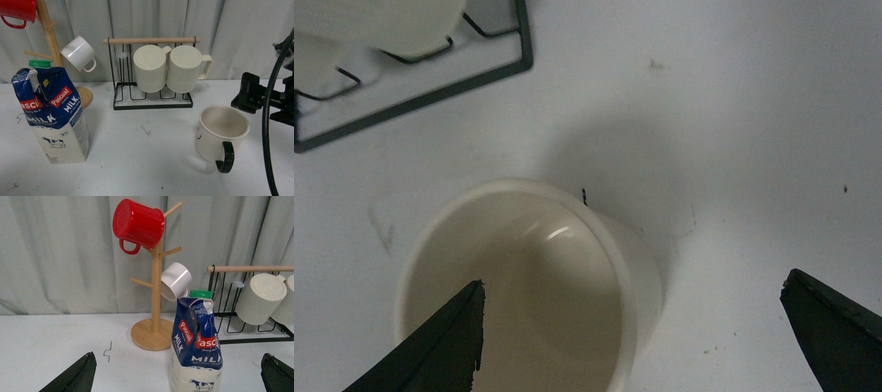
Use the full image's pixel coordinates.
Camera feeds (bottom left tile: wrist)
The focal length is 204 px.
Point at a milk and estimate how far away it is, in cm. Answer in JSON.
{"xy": [196, 360], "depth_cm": 28.8}
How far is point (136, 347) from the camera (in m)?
0.487
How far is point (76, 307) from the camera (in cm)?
58.2
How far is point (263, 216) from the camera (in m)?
0.478
